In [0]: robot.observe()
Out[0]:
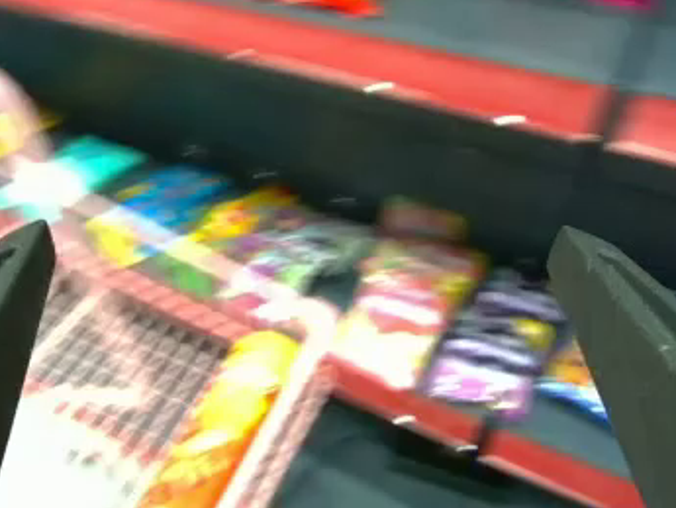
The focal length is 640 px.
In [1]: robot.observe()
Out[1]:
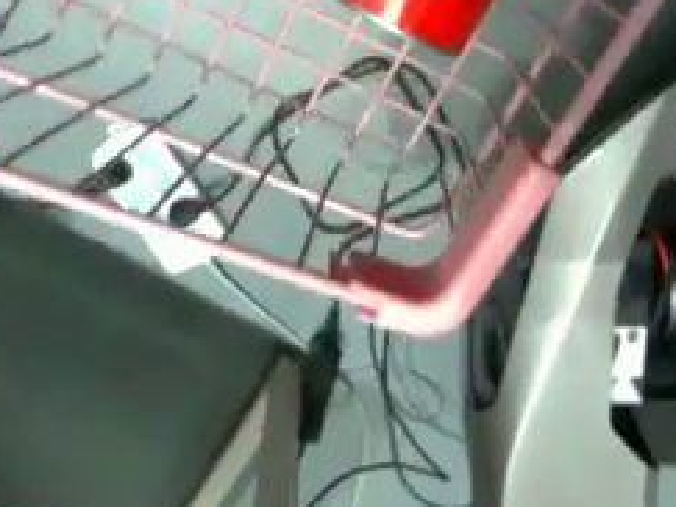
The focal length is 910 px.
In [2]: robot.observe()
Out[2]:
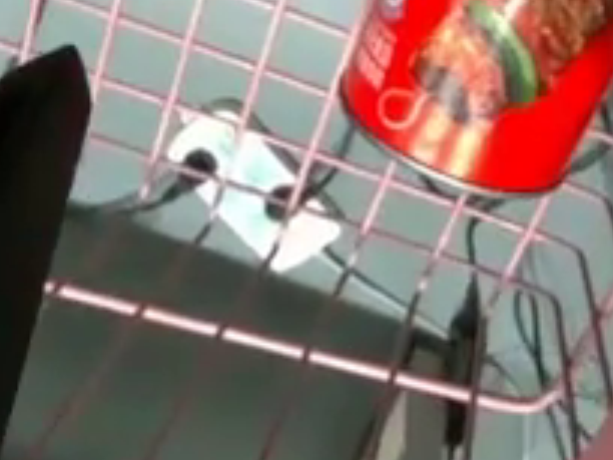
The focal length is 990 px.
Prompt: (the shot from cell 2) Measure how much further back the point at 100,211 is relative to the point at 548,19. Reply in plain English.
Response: Looks like 88.7 cm.

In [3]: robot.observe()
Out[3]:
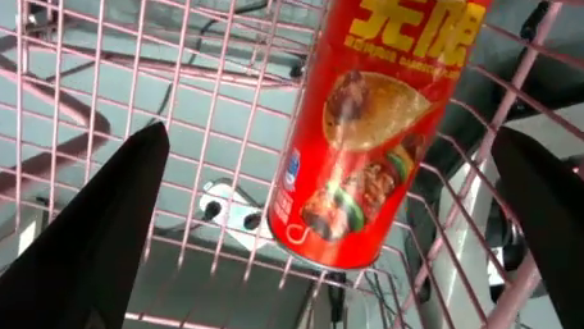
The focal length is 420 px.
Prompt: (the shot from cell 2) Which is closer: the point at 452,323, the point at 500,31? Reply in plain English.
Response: The point at 500,31 is closer to the camera.

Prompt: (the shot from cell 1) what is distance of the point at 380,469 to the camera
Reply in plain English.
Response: Roughly 132.6 cm from the viewpoint.

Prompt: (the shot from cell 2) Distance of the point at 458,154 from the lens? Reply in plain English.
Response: It's 24.4 cm away.

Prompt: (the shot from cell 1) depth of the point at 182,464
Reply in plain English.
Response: I'd estimate 133.8 cm.

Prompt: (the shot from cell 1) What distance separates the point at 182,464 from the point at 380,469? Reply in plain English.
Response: 28.3 cm

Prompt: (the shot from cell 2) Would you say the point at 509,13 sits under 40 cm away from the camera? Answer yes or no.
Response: yes

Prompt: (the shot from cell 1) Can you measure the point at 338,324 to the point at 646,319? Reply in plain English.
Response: About 40.1 cm, straight-line.

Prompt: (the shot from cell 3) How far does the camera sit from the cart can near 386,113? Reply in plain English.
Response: Somewhere near 18.1 cm.

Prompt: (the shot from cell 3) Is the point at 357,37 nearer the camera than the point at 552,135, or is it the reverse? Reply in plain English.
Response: Should be the point at 357,37.

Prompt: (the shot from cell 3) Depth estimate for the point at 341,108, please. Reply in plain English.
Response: Approximately 18.7 cm.

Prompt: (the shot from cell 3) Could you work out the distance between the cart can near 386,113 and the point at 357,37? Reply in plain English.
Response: Close to 3.4 cm.

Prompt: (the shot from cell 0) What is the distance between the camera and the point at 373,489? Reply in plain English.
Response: 107.9 cm or so.

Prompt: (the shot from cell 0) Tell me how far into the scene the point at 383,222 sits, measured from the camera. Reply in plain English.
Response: It's 97.4 cm away.

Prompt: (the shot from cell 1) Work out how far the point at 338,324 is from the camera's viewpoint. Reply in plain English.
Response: The depth is 122.2 cm.

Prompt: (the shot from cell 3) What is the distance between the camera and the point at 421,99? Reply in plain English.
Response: I'd say 18.0 cm.

